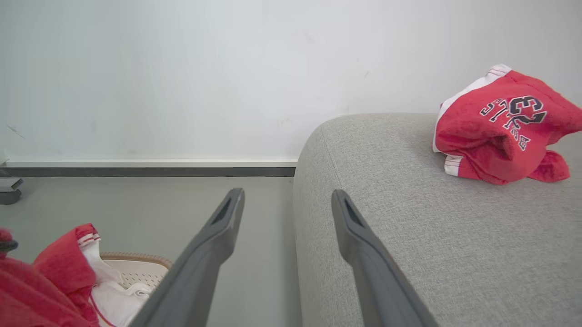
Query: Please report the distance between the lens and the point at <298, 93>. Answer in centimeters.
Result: 61.2 cm.
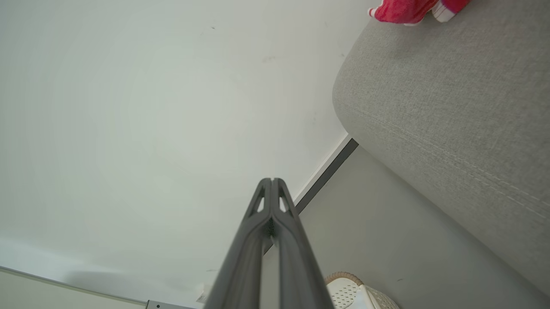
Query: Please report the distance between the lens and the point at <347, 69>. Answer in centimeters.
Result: 36.8 cm.
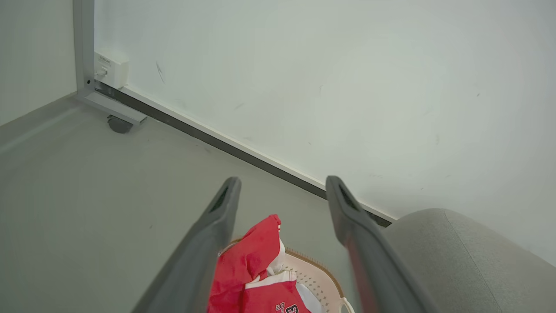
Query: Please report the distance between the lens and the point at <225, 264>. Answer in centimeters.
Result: 37.4 cm.
